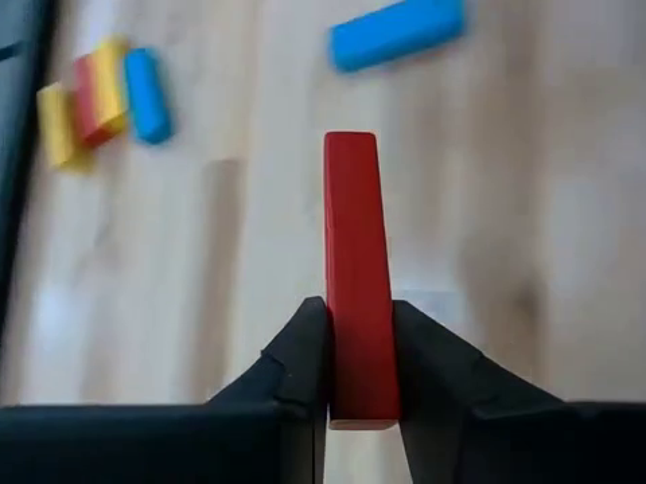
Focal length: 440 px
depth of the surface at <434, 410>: 7 cm.
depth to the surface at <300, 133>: 28 cm.
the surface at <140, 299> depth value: 31 cm.
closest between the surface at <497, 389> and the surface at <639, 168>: The surface at <497, 389>.
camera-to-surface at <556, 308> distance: 20 cm.
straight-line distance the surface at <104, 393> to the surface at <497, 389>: 32 cm.
